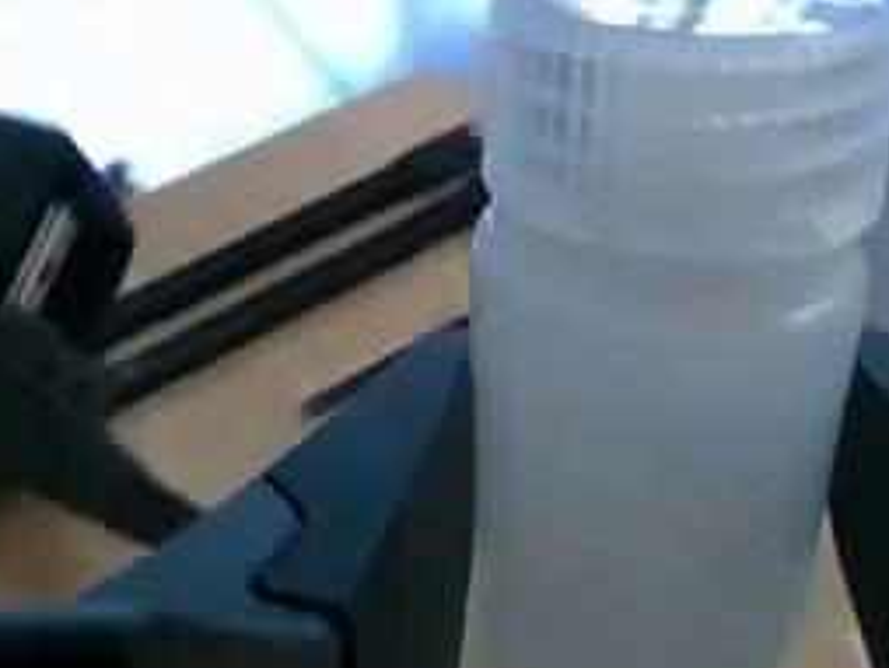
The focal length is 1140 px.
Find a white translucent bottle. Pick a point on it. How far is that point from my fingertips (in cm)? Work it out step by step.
Where the fingertips would meet: pixel (658, 374), depth: about 10.9 cm
White translucent bottle: pixel (691, 75), depth: about 7.5 cm
Forward = object depth - fingertip depth = 7.5 - 10.9 = -3.4 cm
Right of the fingertips: about -0.1 cm
Down from the fingertips: about -2.5 cm
Distance = sqrt(forward^2 + right^2 + down^2) = sqrt((-3.4)^2 + (-0.1)^2 + (-2.5)^2) = 4.2 cm
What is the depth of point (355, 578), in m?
0.062
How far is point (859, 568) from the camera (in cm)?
9.0
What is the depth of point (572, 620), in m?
0.096
